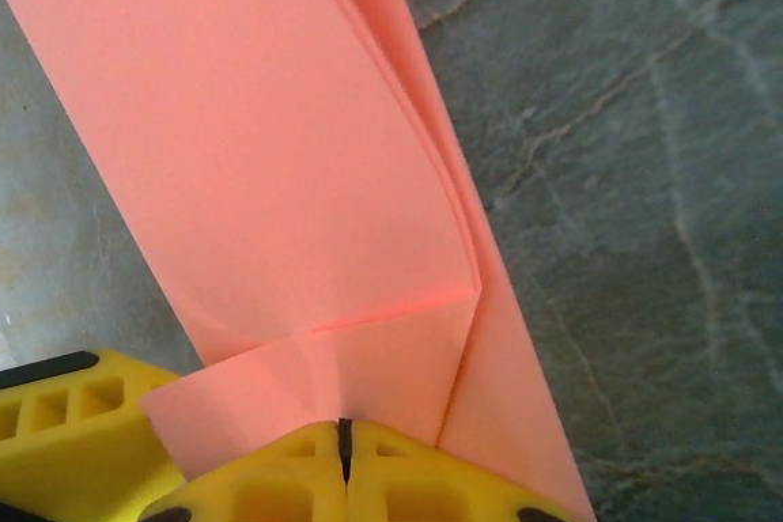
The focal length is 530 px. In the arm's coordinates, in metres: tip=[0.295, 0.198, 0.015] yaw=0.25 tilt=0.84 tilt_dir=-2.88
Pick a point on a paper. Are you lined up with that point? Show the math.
Paper: pixel (241, 74)
Where the gripper would land if it went straight down: (361, 445)
Gap right in the image: about -0.027 m
Gap up in the image: about 0.061 m
Image right, in the arm's axes = (cos(yaw), sin(yaw)) = (cos(0.25), sin(0.25)) = (0.969, 0.247)
Image up, in the arm's axes = (-sin(yaw), cos(yaw)) = (-0.247, 0.969)
Move = gap right * image right + gap up * image up = -0.027 * (0.969, 0.247) + 0.061 * (-0.247, 0.969) = (-0.041, 0.052) m
New position = tip + move = (0.295, 0.198) + (-0.041, 0.052) = (0.254, 0.250) m
Distance to move = sqrt((-0.041)^2 + 0.052^2) = 0.066 m
Lined up (within 0.02 m)? 0.066 >= 0.02, so no
